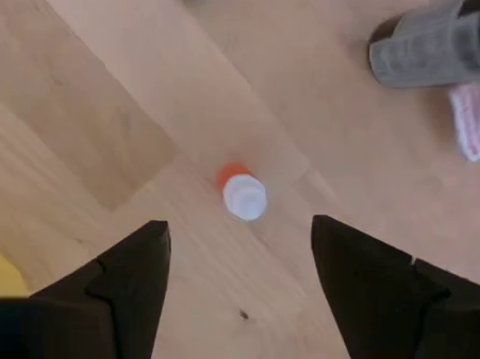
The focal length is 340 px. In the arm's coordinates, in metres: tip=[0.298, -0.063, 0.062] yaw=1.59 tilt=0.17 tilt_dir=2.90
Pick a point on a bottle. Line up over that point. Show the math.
Bottle: pixel (244, 192)
Going straight down, the gripper lands at: (234, 204)
Error right in the picture ≈ 0.004 m
Error up in the picture ≈ 0.005 m
Picture right, in the arm's axes = (cos(yaw), sin(yaw)) = (cos(1.59), sin(1.59)) = (-0.019, 1.000)
Picture up, in the arm's axes = (-sin(yaw), cos(yaw)) = (-1.000, -0.019)
Move = error right × picture right + error up × picture up = 0.004 × (-0.019, 1.000) + 0.005 × (-1.000, -0.019) = (-0.005, 0.004) m
Target = tip + move = (0.298, -0.063) + (-0.005, 0.004) = (0.293, -0.059) m
Distance to move = √((-0.005)² + 0.004²) = 0.006 m
Lined up before the move (within 0.02 m)? 0.006 < 0.02, so yes
